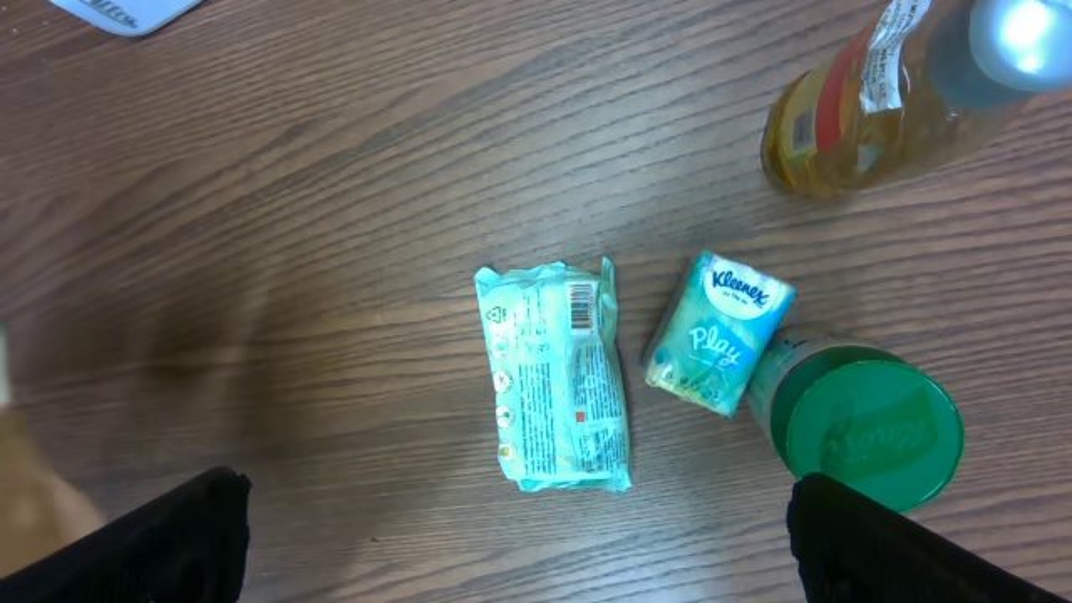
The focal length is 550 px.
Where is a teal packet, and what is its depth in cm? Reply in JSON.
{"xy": [548, 304], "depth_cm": 29.2}
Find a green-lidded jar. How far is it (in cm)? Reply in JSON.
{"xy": [858, 417], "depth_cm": 21.3}
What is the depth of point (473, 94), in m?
0.30
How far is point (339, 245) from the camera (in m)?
0.33
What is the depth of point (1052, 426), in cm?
27.6
